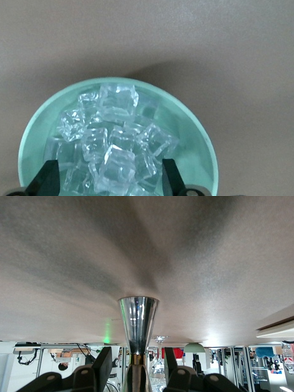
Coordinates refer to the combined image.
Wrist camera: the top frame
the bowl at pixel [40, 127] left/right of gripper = left
